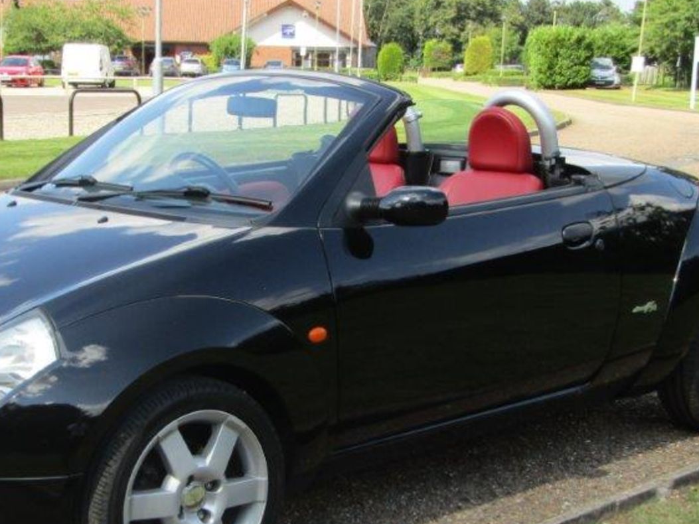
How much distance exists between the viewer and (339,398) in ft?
12.8

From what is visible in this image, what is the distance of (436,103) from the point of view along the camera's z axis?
112 ft

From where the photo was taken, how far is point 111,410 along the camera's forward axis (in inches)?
127

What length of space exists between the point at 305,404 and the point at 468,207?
1150 mm

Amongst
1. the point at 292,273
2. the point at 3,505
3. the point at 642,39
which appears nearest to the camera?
the point at 3,505

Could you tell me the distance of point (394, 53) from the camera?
58365 millimetres

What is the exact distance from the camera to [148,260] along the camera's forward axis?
362 centimetres

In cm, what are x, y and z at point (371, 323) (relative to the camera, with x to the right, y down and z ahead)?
(7, 21, 400)

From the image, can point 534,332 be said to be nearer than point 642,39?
Yes

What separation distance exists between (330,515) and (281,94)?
168 centimetres

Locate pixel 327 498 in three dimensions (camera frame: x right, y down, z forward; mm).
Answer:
(-84, 912, 4549)

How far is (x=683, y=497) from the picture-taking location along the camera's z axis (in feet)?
15.2

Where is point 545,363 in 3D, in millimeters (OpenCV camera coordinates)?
(759, 395, 4673)

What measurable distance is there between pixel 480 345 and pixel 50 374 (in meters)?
1.77

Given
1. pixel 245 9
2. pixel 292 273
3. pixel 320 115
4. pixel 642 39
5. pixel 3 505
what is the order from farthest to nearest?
pixel 642 39 > pixel 245 9 > pixel 320 115 > pixel 292 273 > pixel 3 505

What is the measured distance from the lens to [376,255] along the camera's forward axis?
4.07 metres

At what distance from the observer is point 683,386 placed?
17.6 ft

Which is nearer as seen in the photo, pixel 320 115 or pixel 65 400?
pixel 65 400

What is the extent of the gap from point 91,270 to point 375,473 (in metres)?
1.78

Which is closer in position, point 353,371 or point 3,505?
point 3,505

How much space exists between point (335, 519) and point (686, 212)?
7.14 ft

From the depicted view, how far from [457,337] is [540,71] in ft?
181

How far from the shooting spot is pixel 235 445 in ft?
11.8
